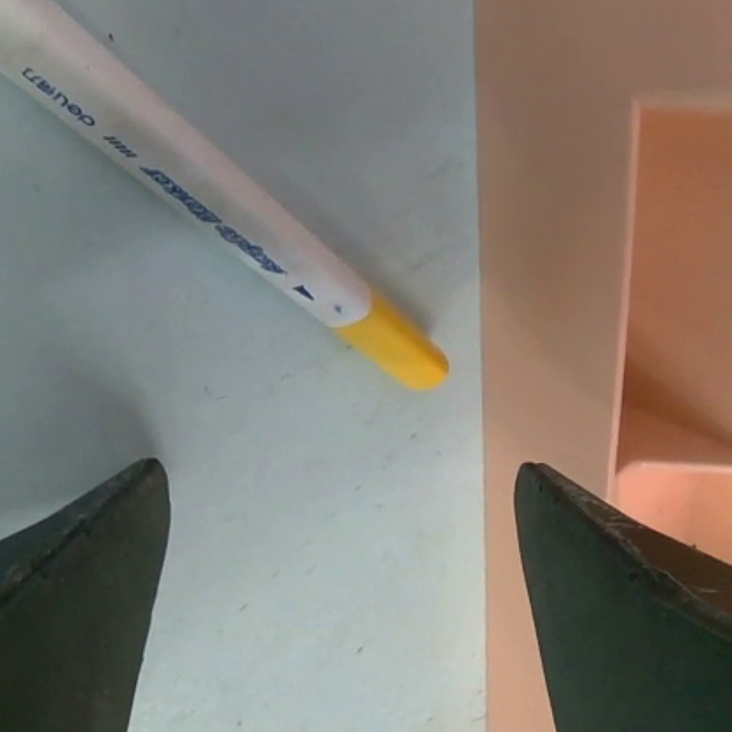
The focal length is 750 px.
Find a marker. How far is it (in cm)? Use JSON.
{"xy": [0, 14], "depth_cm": 10.6}
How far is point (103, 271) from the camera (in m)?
0.133
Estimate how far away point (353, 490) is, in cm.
18.4
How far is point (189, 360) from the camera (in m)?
0.148
